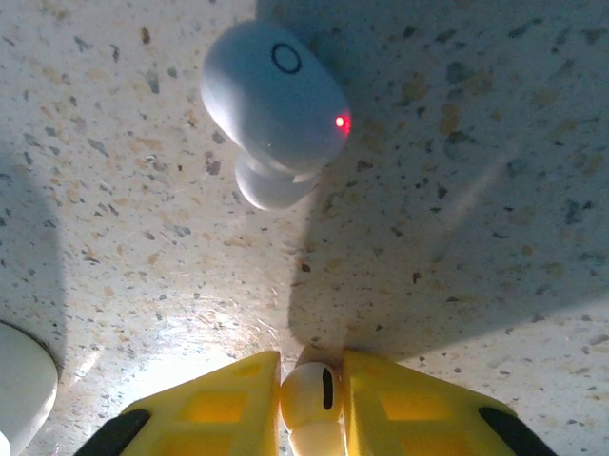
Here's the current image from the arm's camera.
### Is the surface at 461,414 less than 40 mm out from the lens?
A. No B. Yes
A

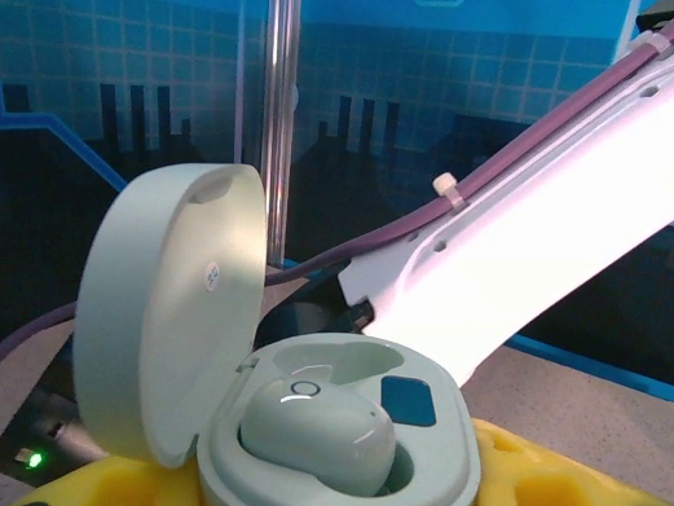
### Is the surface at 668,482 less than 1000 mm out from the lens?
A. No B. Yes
B

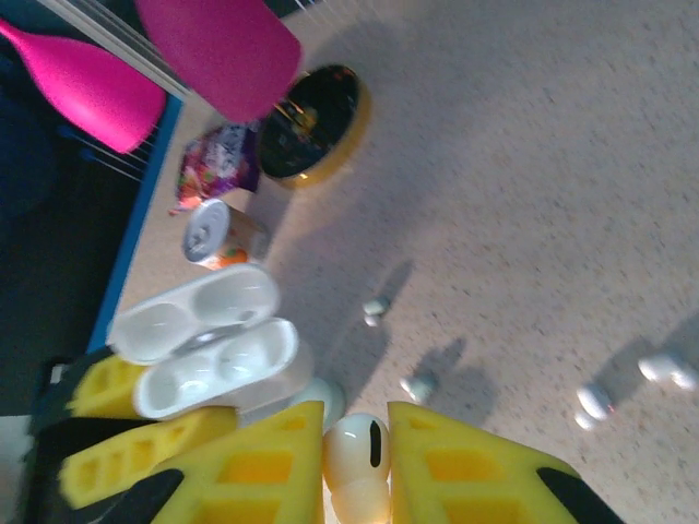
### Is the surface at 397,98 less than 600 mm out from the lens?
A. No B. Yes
B

